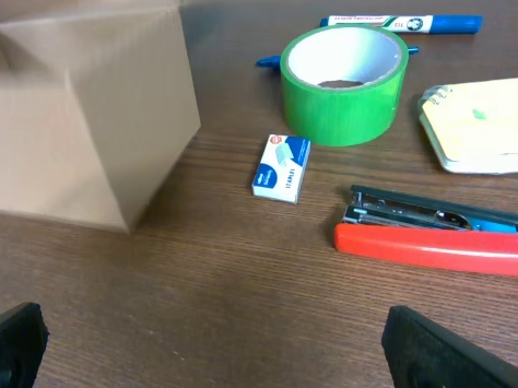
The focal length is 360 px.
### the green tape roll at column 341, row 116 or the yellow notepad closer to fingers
The green tape roll

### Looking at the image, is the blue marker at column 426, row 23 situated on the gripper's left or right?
Right

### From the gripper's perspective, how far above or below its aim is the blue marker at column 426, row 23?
Up: 7.7 cm

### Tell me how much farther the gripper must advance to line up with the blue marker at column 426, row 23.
Roughly 29.0 cm

